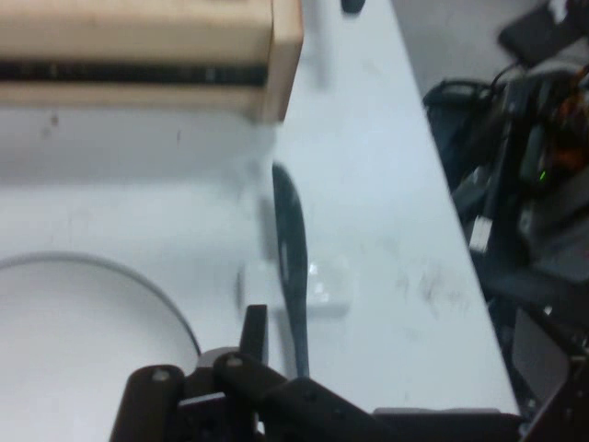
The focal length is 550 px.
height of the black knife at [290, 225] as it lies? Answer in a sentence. Its top is 3.2 centimetres up.
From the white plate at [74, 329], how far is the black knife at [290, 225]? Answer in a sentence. It comes to 14.5 centimetres.
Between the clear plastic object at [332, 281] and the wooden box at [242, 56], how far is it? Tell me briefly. About 14.7 centimetres apart.
